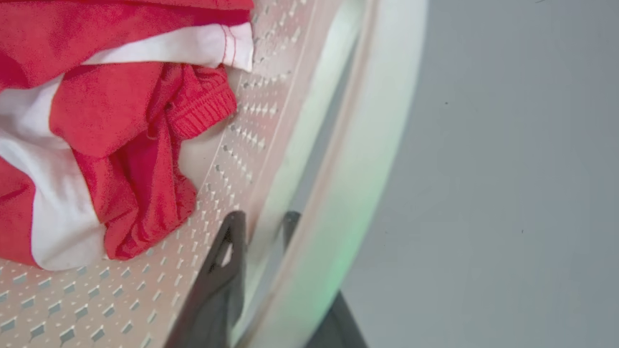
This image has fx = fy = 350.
What depth would a depth sensor at the camera report for the spot at pixel [540, 155]? Answer in a sentence.
=> The z-distance from the camera to the spot at pixel [540, 155] is 40.9 cm.
What depth would a depth sensor at the camera report for the spot at pixel [433, 98]? Answer in a sentence.
=> The z-distance from the camera to the spot at pixel [433, 98] is 38.6 cm.
What depth would a depth sensor at the camera report for the spot at pixel [90, 84]? Answer in a sentence.
=> The z-distance from the camera to the spot at pixel [90, 84] is 15.1 cm.
What depth would a depth sensor at the camera report for the spot at pixel [613, 286]? Answer in a sentence.
=> The z-distance from the camera to the spot at pixel [613, 286] is 40.8 cm.
What depth would a depth sensor at the camera report for the spot at pixel [390, 337]? Answer in a sentence.
=> The z-distance from the camera to the spot at pixel [390, 337] is 36.1 cm.
What depth would a depth sensor at the camera report for the spot at pixel [162, 229]? Answer in a sentence.
=> The z-distance from the camera to the spot at pixel [162, 229] is 17.9 cm.
From the camera, how far is the spot at pixel [564, 27]? Answer in a sentence.
=> The estimated depth of the spot at pixel [564, 27] from the camera is 41.8 cm.
Estimate, in the real 3D scene, the distance from the spot at pixel [90, 84] to the spot at pixel [162, 229]. Answer in a sentence.
=> Between the spot at pixel [90, 84] and the spot at pixel [162, 229], the distance is 7.9 cm.
